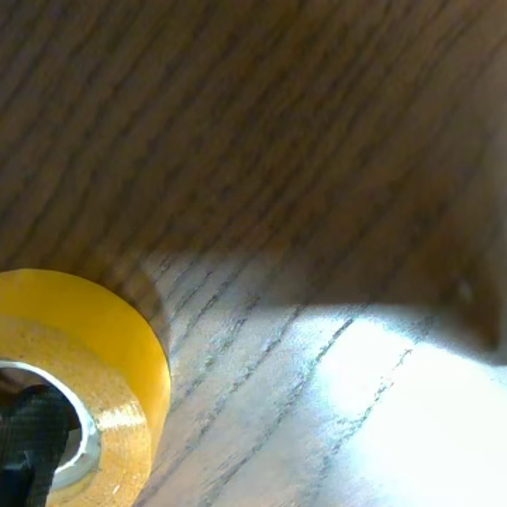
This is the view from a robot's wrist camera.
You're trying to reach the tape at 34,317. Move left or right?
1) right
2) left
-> 2) left
